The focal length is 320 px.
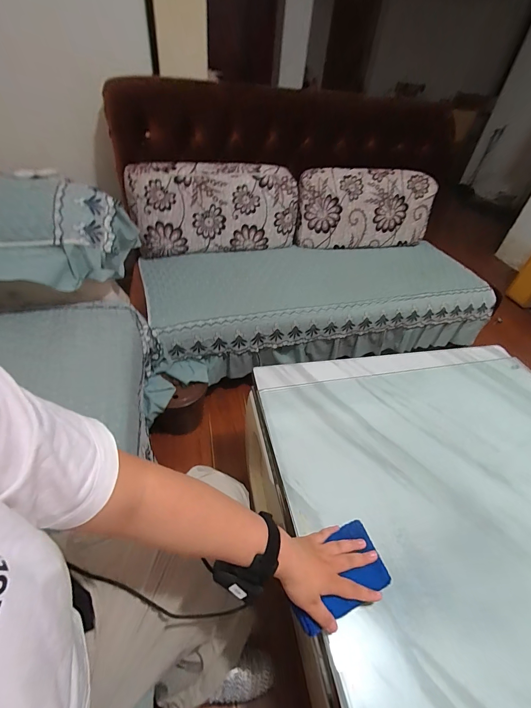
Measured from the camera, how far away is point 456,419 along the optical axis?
76.6 cm

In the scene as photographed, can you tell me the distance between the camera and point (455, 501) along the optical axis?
620mm

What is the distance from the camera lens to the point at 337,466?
2.161 ft

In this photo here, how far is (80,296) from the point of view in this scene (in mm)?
1043

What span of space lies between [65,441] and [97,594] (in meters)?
0.314

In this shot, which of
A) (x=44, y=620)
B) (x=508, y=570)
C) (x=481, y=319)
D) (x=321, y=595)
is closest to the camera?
(x=44, y=620)

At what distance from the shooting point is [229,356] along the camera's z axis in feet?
4.022

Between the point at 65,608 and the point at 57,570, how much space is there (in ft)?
0.096

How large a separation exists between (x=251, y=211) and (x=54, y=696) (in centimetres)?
144.0

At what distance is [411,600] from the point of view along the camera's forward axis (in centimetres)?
48.8

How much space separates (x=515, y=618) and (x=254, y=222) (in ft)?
4.637

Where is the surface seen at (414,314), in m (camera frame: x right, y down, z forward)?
(0.616, -0.163, 1.329)

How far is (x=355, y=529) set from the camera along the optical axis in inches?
21.09

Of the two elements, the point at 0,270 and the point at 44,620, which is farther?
the point at 0,270

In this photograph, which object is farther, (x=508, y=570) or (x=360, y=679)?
(x=508, y=570)

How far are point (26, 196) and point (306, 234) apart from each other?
1.060 m

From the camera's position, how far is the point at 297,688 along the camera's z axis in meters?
0.771

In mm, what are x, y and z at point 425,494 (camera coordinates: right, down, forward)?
(313, 274, 630)

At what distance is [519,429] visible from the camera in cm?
75.4

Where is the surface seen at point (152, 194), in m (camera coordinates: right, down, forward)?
(-0.461, -0.651, 1.319)

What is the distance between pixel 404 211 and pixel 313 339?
2.770 ft

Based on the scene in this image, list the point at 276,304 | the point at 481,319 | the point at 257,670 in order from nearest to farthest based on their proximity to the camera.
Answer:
the point at 257,670, the point at 276,304, the point at 481,319

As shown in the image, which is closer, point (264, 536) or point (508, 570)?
point (264, 536)
